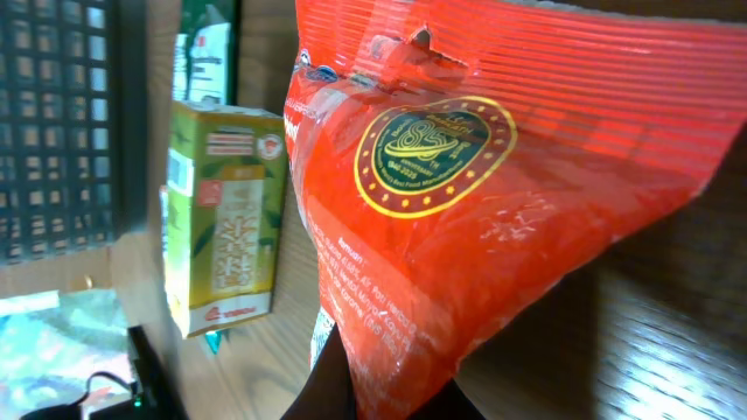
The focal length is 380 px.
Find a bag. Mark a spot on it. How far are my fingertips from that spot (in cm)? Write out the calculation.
Where the fingertips would meet: pixel (369, 347), depth ≈ 9.5 cm
Bag: pixel (496, 145), depth ≈ 8.6 cm
Forward = object depth − fingertip depth = 8.6 − 9.5 = -0.9 cm
Right of the fingertips ≈ 2.9 cm
Down from the fingertips ≈ -4.9 cm
Straight-line distance = √(forward² + right² + down²) = √((-0.9)² + 2.9² + (-4.9)²) = 5.8 cm
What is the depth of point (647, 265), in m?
0.093
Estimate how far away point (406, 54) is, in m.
0.121
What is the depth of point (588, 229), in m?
0.071
